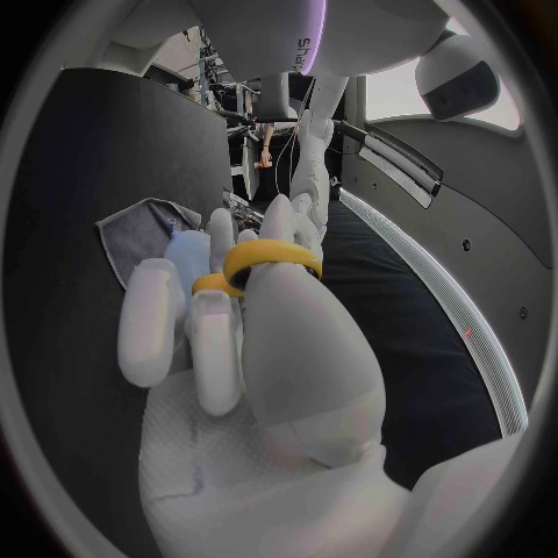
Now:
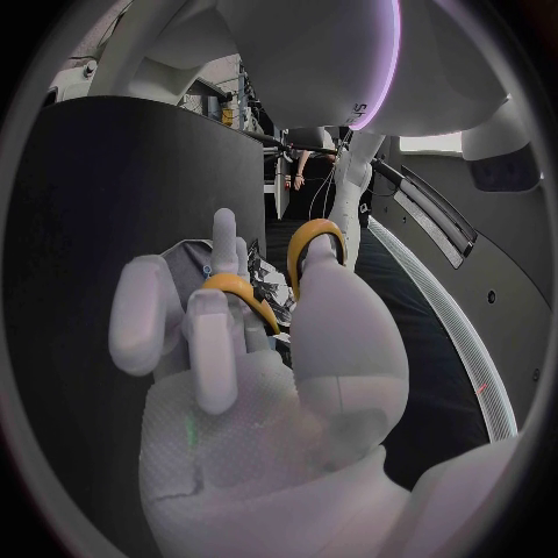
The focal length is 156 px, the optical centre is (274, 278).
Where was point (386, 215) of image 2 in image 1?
[356, 185]
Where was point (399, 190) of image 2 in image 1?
[364, 146]
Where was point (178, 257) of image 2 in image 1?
[142, 216]
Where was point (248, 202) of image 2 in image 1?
[214, 173]
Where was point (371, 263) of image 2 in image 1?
[345, 231]
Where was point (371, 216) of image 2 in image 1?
[342, 188]
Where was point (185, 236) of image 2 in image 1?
[149, 195]
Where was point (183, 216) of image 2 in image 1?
[146, 178]
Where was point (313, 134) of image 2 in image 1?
[276, 109]
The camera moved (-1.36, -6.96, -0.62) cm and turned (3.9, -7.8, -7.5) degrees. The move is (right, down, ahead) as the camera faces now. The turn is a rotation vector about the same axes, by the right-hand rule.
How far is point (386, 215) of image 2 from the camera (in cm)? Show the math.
In image 1: (356, 185)
Lens distortion: too large to triangulate
Estimated depth ≈ 203.1 cm
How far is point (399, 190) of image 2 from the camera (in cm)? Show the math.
In image 1: (364, 146)
Lens distortion: too large to triangulate
Estimated depth ≈ 51.8 cm
